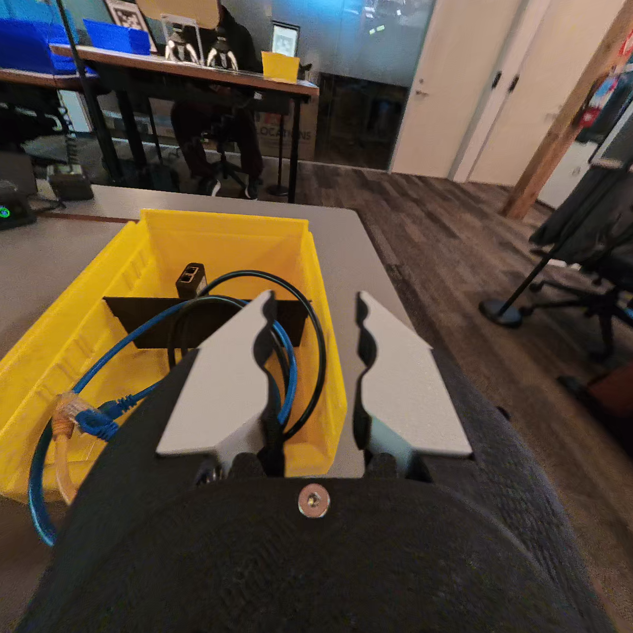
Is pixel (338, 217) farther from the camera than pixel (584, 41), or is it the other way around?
Pixel (584, 41).
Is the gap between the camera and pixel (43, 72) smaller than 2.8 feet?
No.
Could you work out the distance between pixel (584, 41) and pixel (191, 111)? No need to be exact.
Roughly 15 feet.
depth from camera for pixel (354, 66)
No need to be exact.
Roughly 10 feet.
